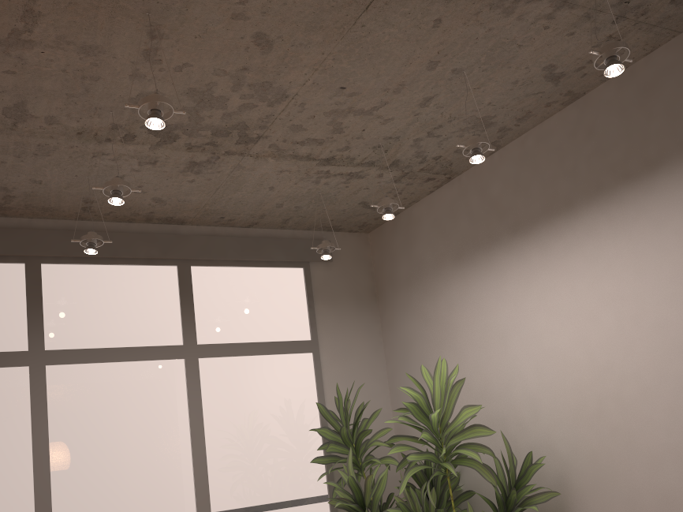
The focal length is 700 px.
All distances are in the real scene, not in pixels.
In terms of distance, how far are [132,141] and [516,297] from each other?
2448mm

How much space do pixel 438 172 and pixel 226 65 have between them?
199 cm

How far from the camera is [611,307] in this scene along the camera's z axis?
371 cm

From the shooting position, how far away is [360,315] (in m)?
5.70

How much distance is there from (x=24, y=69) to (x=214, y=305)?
2.42 metres

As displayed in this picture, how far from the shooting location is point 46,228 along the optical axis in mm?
4758

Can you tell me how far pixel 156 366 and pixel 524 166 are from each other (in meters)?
2.79

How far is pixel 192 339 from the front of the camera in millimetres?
4983

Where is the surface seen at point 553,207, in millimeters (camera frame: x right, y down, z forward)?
(1236, -281, 4118)

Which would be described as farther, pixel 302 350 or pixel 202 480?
pixel 302 350

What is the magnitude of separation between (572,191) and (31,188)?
319cm

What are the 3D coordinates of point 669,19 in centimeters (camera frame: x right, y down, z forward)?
(150, -107, 331)

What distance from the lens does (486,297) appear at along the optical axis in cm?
461

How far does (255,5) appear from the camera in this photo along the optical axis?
2.84m

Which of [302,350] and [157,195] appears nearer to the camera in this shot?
[157,195]

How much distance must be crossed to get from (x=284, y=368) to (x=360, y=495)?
4.17 ft

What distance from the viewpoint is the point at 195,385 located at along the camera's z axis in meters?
4.89

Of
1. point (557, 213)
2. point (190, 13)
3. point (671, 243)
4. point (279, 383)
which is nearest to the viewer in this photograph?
point (190, 13)

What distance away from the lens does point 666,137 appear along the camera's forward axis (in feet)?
11.4

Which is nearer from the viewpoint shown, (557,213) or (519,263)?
(557,213)

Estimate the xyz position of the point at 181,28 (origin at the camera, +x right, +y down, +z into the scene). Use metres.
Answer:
(-0.65, -0.92, 2.92)

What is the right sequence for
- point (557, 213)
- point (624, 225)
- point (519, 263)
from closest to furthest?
1. point (624, 225)
2. point (557, 213)
3. point (519, 263)

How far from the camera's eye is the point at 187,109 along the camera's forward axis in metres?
3.57
